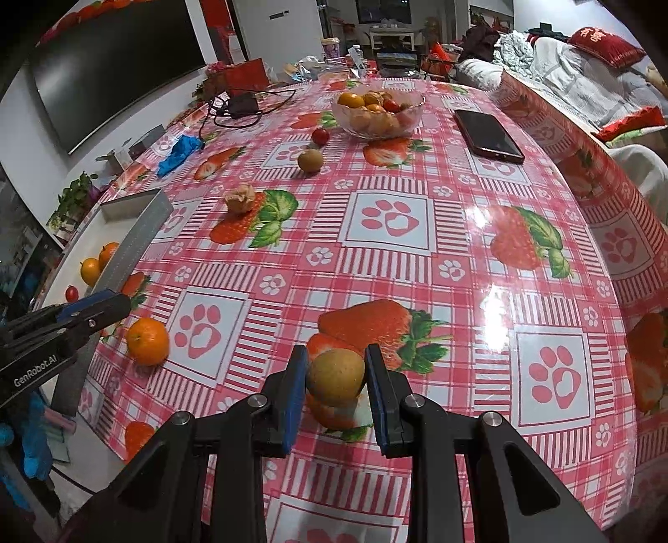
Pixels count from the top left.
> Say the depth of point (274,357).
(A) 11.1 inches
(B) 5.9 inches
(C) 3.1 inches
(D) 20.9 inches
B
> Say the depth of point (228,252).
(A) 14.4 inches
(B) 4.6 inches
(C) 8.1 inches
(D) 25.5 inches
C
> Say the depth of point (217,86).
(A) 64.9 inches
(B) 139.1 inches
A
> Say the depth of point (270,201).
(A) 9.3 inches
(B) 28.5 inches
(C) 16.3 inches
A
